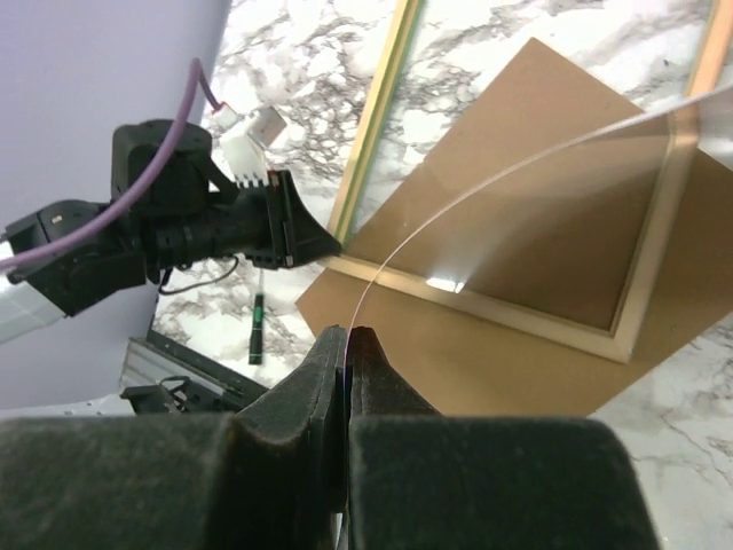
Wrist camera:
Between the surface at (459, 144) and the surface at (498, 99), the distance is 2 inches.
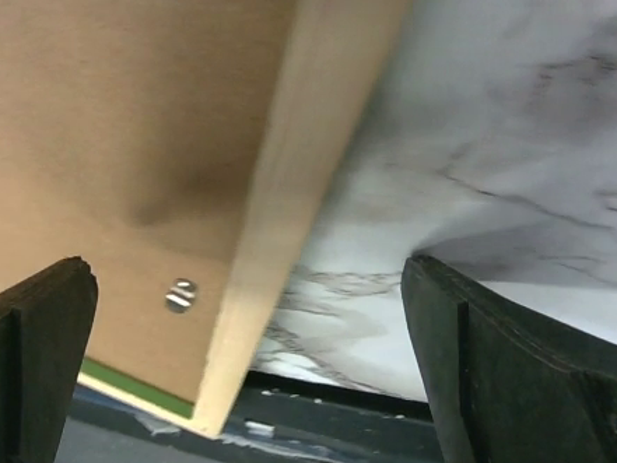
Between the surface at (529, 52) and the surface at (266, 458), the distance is 12 inches.
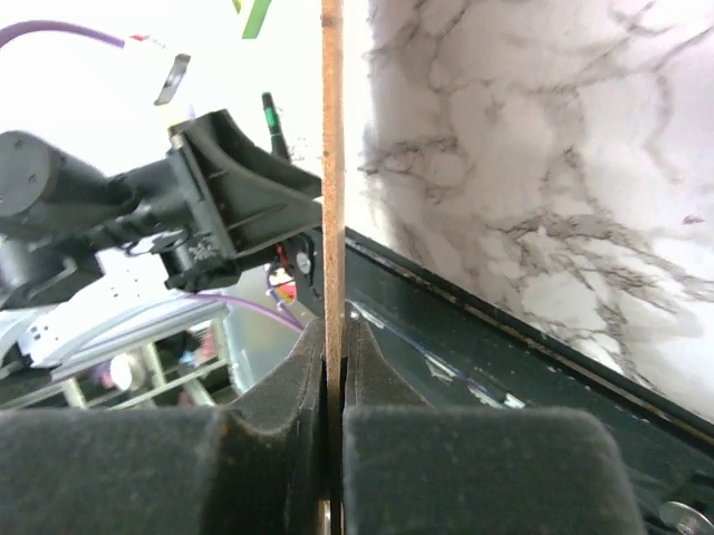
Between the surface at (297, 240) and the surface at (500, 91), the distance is 13 inches.
